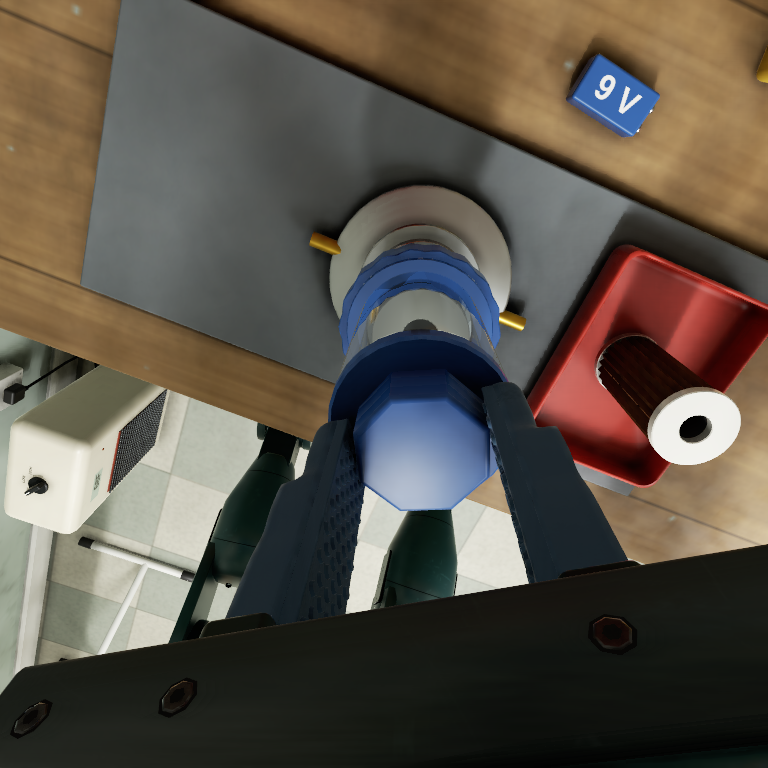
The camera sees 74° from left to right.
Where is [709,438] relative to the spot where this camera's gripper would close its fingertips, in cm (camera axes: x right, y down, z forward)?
(16.7, 1.6, 12.6)

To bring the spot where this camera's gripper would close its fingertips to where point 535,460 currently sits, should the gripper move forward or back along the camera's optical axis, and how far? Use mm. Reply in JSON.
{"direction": "back", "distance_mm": 47}

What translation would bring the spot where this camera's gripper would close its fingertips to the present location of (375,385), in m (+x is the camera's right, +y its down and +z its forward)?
(-0.014, -0.014, -0.002)

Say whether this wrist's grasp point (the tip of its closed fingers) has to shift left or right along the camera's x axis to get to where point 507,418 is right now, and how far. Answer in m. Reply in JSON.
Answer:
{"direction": "right", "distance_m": 0.019}

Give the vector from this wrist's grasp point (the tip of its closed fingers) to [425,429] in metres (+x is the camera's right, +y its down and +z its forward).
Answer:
(0.000, -0.002, -0.017)

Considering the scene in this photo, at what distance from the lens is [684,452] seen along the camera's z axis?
282mm

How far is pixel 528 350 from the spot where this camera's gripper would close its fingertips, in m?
0.243

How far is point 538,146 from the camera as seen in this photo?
1.079 ft

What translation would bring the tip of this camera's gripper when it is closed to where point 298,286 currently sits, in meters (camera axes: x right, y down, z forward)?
(-0.073, -0.084, 0.212)

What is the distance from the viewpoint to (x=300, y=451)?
1.468m

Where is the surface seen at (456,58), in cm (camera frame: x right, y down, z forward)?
(4.5, -20.1, 31.2)

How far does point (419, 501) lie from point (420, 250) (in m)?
0.124

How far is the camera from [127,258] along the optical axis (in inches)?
14.29

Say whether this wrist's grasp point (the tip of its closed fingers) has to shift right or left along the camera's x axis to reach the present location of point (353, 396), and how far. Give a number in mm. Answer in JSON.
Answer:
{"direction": "left", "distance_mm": 20}

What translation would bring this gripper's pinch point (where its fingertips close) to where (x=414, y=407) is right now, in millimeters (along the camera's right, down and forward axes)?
(-3, -8, -19)

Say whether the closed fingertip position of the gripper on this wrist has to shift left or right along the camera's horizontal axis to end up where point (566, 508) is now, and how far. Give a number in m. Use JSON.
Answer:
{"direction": "right", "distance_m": 0.021}

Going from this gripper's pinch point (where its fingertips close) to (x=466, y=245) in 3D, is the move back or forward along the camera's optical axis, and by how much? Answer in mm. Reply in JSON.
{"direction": "forward", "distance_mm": 165}

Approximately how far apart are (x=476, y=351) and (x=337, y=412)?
0.045m

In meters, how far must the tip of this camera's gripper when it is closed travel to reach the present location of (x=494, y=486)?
0.305

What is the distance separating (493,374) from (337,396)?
46 millimetres
